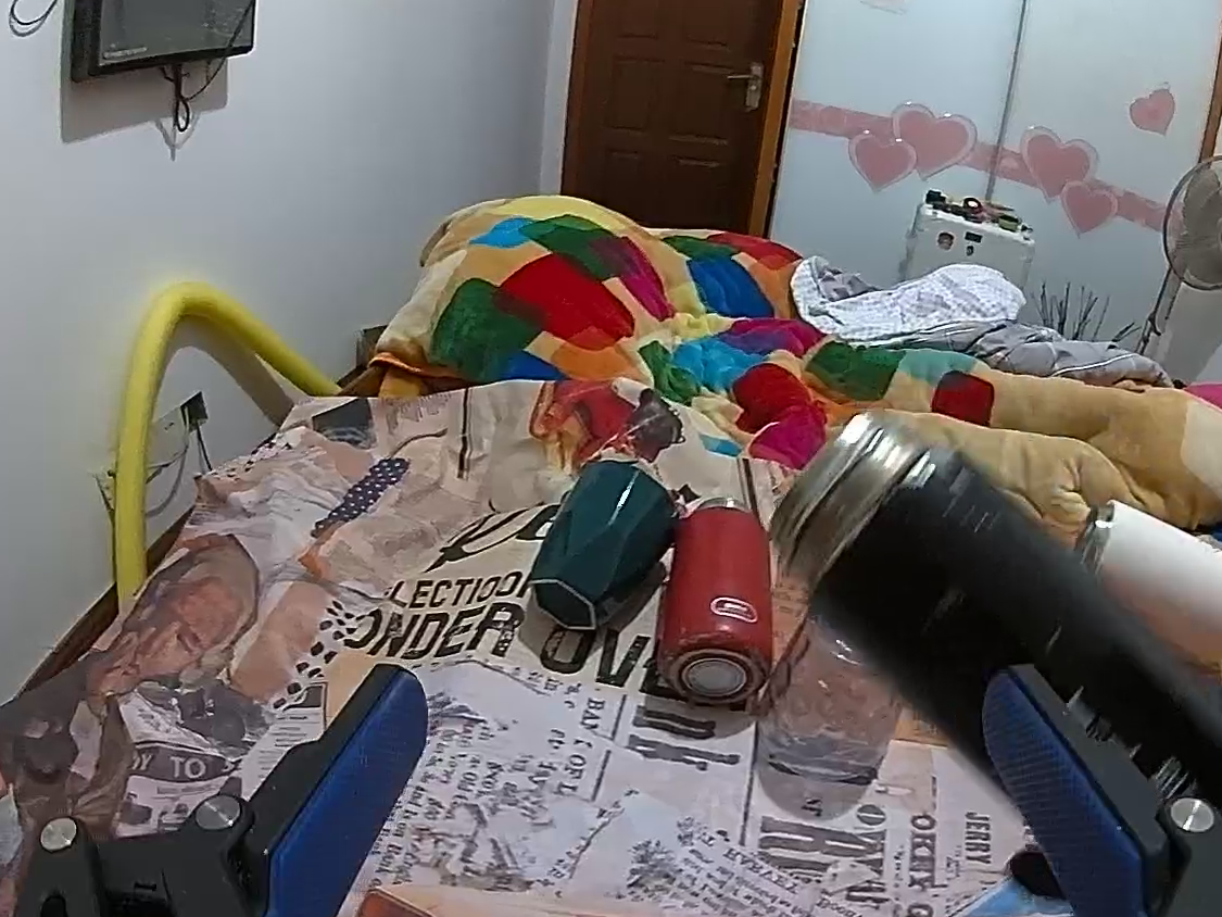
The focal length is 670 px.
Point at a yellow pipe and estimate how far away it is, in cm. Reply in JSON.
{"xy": [188, 299], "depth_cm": 94.2}
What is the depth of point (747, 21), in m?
2.228
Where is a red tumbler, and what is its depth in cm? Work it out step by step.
Pixel: (713, 637)
Endpoints: (663, 601), (771, 601)
Size in pixels = 771 - 663 = 108 px
Actual size ≈ 5.7 cm
Depth = focal length * actual size / size in pixels = 670 * 5.7 / 108 = 35.4 cm
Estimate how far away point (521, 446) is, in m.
0.661
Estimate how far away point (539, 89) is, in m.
2.424
